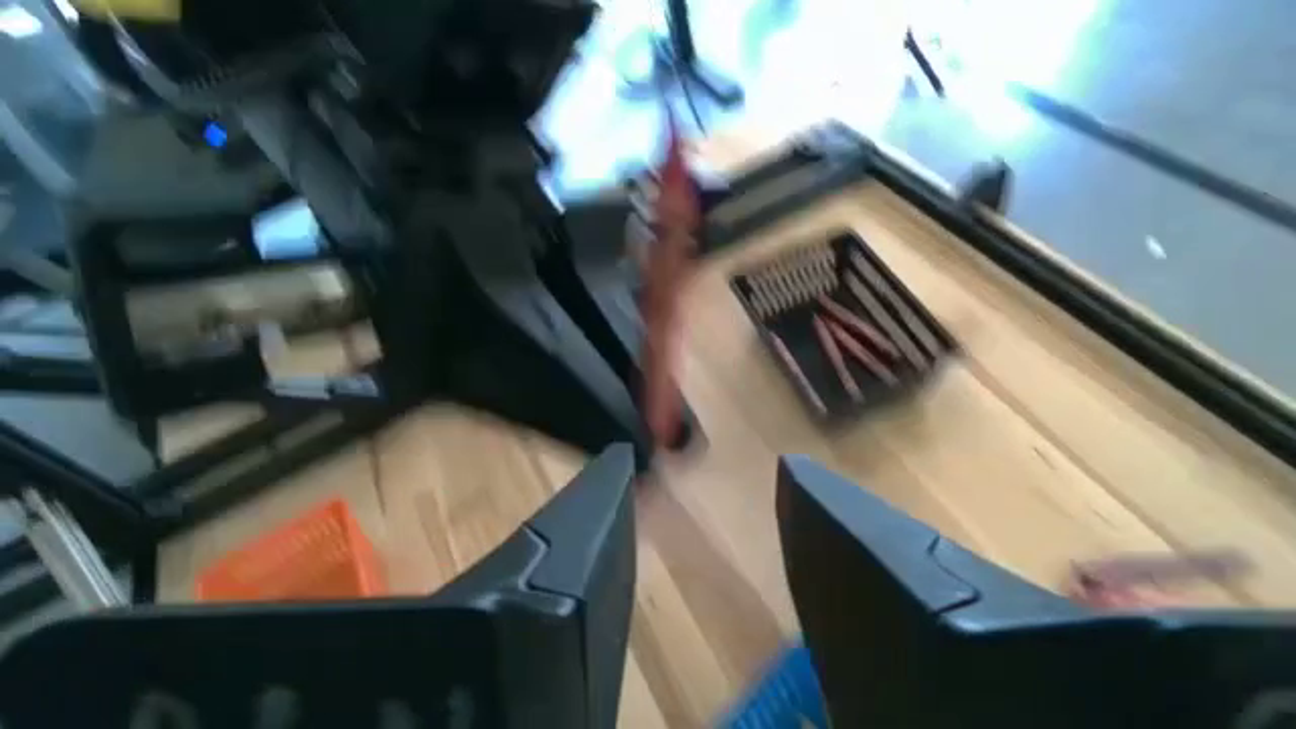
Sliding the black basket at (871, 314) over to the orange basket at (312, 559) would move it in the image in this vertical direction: down.
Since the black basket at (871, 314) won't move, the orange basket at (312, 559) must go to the right in the image to meet it.
